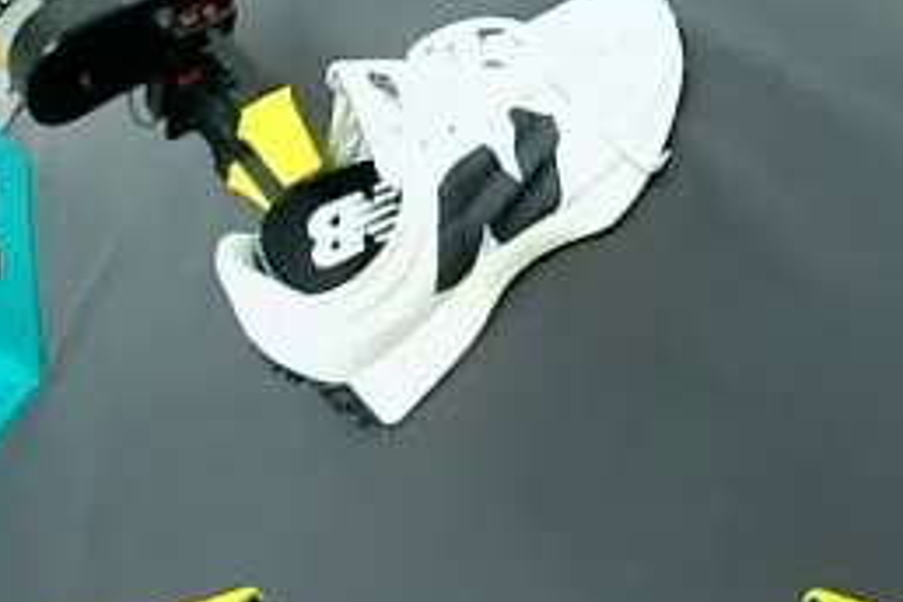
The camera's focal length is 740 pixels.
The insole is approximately 6.3 centimetres in width.
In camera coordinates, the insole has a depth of 32.3 centimetres.
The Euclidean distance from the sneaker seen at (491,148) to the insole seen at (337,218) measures 7.9 centimetres.
